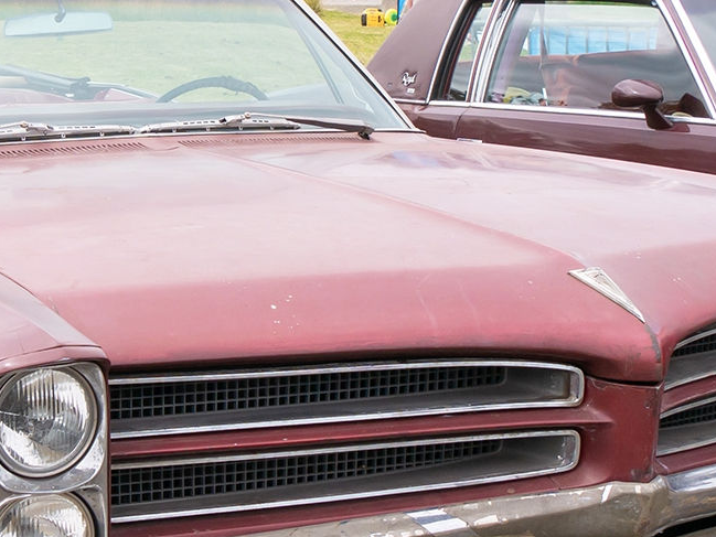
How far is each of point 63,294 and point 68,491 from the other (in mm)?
340

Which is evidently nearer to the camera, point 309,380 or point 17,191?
point 309,380

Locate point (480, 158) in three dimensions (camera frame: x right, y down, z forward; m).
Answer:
(0.30, -0.27, 3.83)

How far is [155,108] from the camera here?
3853mm

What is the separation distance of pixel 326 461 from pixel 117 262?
0.47 metres

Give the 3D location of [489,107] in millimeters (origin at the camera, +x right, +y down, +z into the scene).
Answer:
(553, -681, 6564)

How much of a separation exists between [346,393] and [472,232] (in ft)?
1.63

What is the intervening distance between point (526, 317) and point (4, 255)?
34.0 inches

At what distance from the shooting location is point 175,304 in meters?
2.33

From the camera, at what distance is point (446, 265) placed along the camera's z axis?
259 centimetres

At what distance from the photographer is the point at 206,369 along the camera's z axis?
2288 mm

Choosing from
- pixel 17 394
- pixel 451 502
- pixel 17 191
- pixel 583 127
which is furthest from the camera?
pixel 583 127

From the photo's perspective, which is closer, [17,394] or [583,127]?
[17,394]

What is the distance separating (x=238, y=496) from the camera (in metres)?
2.40

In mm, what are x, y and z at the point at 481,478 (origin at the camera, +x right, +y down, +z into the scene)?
(202, 344, 2534)

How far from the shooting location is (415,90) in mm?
6941

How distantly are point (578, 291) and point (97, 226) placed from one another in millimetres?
855

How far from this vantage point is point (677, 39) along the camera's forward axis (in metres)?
6.04

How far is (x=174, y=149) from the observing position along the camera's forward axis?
11.8 feet

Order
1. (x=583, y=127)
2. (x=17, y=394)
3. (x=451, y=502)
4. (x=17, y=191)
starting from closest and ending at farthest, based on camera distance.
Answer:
1. (x=17, y=394)
2. (x=451, y=502)
3. (x=17, y=191)
4. (x=583, y=127)

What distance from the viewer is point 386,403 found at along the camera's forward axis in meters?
2.48

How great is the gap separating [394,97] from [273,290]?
4747mm

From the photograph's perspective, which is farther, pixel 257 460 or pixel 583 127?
pixel 583 127
